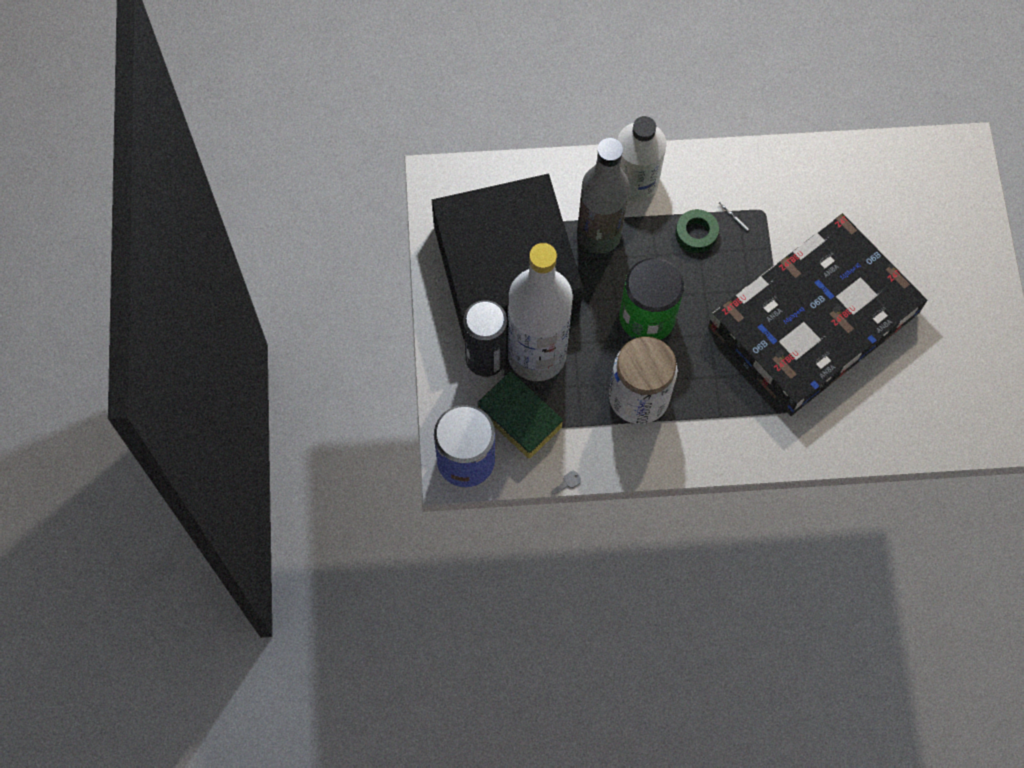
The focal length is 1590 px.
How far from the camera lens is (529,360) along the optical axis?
1.992 m

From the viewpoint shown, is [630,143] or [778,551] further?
[778,551]

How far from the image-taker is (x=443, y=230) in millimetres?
2042

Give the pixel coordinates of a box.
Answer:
(500,240)

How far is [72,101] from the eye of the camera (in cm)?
296.7

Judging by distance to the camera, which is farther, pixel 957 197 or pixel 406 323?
pixel 406 323

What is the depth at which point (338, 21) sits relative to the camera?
3033 mm

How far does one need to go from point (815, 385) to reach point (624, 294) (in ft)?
0.878

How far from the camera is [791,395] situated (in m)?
2.003

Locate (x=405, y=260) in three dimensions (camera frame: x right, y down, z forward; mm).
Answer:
(-192, -222, 2858)

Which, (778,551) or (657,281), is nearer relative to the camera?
(657,281)

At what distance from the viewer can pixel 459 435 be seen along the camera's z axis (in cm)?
191.7

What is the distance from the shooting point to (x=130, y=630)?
261.8 cm

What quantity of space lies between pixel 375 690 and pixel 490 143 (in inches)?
40.42

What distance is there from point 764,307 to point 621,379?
0.780 feet

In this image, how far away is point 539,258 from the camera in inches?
70.34

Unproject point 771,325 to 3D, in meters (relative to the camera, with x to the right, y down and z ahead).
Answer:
(0.333, -0.075, 2.036)

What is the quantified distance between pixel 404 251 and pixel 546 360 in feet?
3.046
